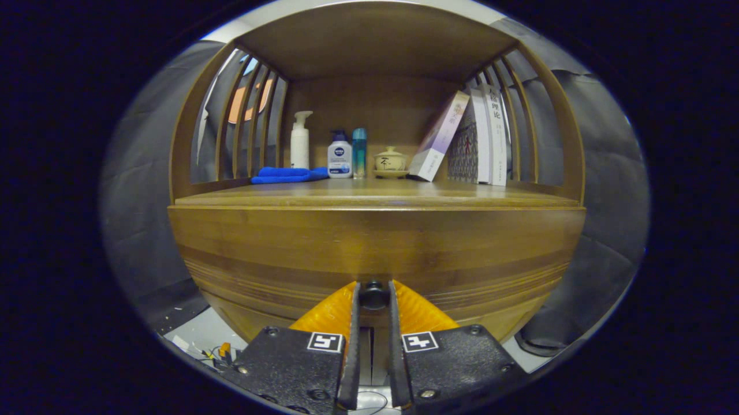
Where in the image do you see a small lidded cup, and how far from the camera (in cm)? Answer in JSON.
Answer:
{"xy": [389, 159], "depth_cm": 39.1}

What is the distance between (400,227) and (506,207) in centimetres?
10.5

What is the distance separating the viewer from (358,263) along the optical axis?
146 mm

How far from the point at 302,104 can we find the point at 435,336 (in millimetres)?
591

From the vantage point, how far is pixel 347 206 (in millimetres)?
147

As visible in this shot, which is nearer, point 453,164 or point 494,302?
point 494,302

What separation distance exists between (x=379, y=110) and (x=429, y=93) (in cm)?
16.5

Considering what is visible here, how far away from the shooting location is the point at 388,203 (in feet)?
0.48

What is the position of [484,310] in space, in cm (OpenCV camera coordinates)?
(12.3, 13.0, 15.1)

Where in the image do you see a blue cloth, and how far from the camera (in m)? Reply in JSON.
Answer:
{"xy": [286, 174], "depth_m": 0.332}

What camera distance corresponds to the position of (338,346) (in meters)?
0.06

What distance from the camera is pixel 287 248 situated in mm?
143

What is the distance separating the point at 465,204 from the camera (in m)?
0.14

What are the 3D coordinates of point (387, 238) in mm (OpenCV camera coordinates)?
(10, 26, 142)

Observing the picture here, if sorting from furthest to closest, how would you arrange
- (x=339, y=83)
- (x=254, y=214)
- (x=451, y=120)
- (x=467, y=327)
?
1. (x=339, y=83)
2. (x=451, y=120)
3. (x=254, y=214)
4. (x=467, y=327)

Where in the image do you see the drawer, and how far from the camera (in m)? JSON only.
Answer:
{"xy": [375, 253], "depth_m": 0.144}

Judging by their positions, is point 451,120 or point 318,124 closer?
point 451,120

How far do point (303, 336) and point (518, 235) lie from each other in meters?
0.20

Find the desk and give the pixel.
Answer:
[375,196]

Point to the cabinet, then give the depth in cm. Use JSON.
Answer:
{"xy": [219, 230], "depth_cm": 13.8}

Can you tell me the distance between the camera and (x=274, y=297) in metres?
0.15

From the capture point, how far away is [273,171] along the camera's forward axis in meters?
0.33
